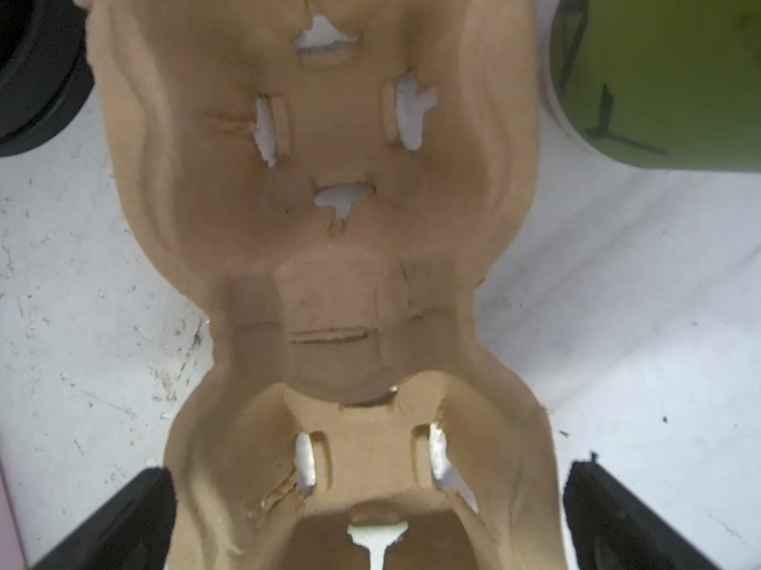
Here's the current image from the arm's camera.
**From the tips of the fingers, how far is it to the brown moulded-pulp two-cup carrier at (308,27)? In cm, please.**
About 11.6cm.

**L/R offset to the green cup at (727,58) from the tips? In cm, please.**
Should be 4.9cm right.

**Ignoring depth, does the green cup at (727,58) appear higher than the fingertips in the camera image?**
Yes.

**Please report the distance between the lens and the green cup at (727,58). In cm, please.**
Its depth is about 5.7cm.

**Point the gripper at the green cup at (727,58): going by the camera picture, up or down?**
The gripper should go up.

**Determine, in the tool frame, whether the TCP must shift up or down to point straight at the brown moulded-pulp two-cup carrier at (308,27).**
Go up.

